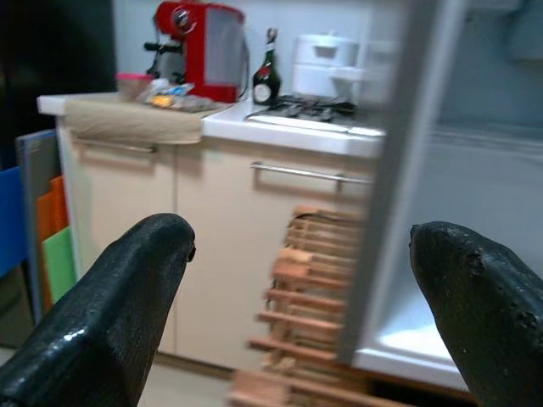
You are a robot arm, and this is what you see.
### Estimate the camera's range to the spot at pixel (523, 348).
Looks like 6.1 cm.

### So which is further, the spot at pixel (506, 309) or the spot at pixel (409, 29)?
The spot at pixel (409, 29), it's more distant.

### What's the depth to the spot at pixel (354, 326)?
Depth: 34.1 cm.

